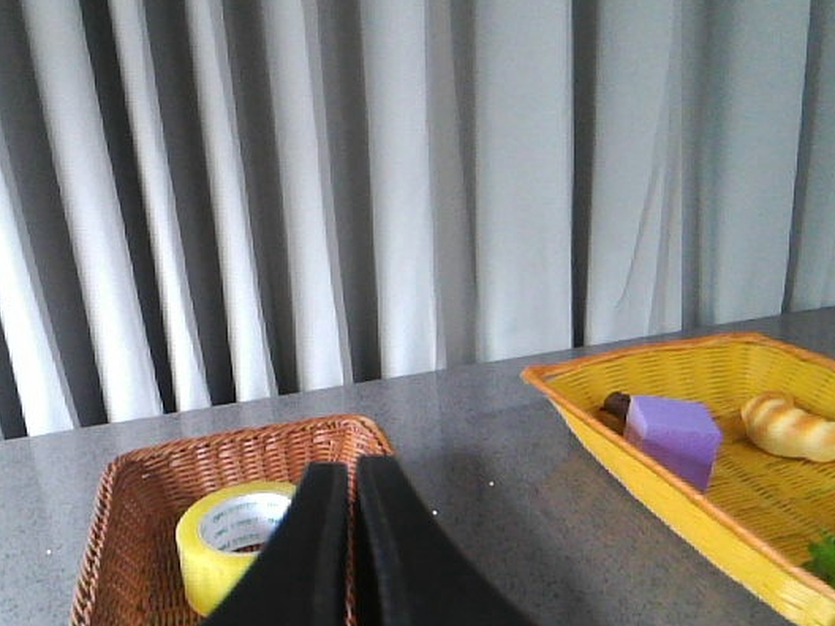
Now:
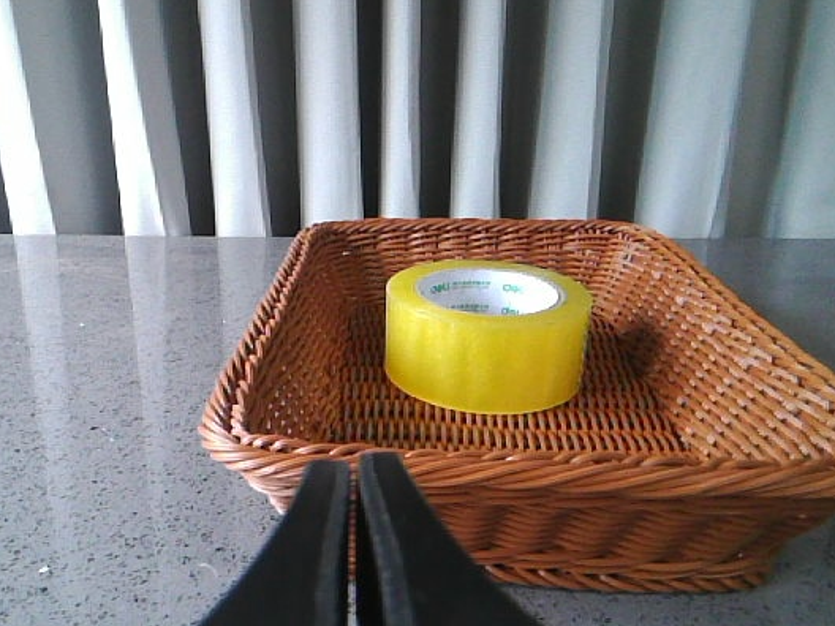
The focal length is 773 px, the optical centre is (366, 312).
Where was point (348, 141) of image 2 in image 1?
[136, 340]
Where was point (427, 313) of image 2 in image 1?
[207, 562]
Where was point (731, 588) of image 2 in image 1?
out of view
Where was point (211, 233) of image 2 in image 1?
[22, 433]
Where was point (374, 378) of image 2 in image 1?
[176, 602]
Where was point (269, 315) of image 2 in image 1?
[86, 594]
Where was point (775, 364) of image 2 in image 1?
hidden
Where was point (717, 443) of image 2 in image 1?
hidden
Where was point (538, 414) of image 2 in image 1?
hidden
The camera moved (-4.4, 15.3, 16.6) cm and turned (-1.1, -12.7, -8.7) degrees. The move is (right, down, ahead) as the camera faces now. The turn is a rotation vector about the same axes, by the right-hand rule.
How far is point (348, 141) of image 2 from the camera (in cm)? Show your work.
In image 1: (136, 340)
Lens distortion: small
Without the rotation = (136, 340) rotated by (1.1, 12.7, 8.7) degrees = (313, 303)
Parallax in y = 303 - 141 = 162 px
Pixels from centre = 303 - 312 = -9 px
Depth = (focal length * move down - pixels from centre * move ahead) / parallax = (773 * 15.3 - (-9) * 16.6) / 162 = (11826.9 - (-149.4)) / 162 = 11976.3 / 162 = 73.9 cm
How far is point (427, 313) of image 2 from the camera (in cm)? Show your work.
In image 1: (207, 562)
Lens distortion: small
Without the rotation = (207, 562) rotated by (1.1, 12.7, 8.7) degrees = (347, 526)
Parallax in y = 526 - 313 = 213 px
Pixels from centre = 526 - 312 = 214 px
Depth = (focal length * move down - pixels from centre * move ahead) / parallax = (773 * 15.3 - 214 * 16.6) / 213 = (11826.9 - 3552.4) / 213 = 8274.5 / 213 = 38.8 cm
